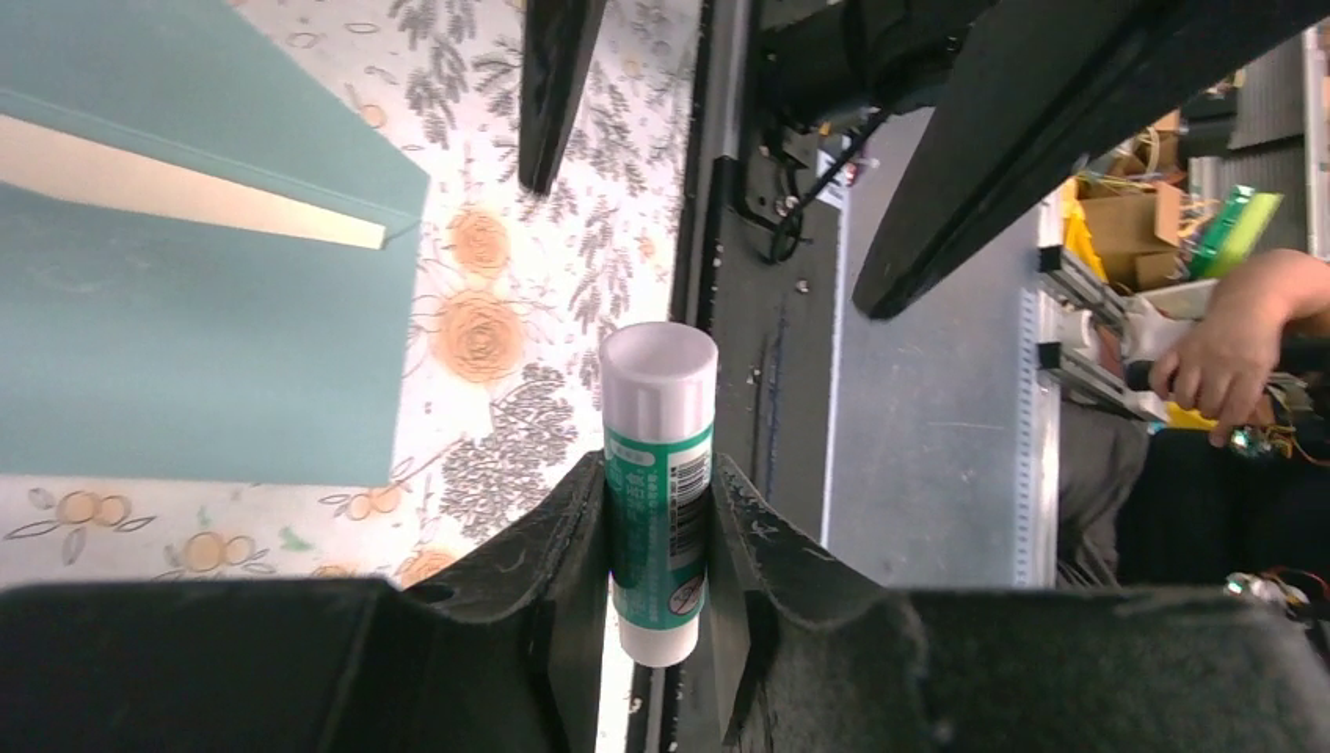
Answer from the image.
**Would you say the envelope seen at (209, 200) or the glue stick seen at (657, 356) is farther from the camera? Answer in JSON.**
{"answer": "envelope"}

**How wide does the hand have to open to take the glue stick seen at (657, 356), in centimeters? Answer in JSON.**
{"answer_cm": 1.7}

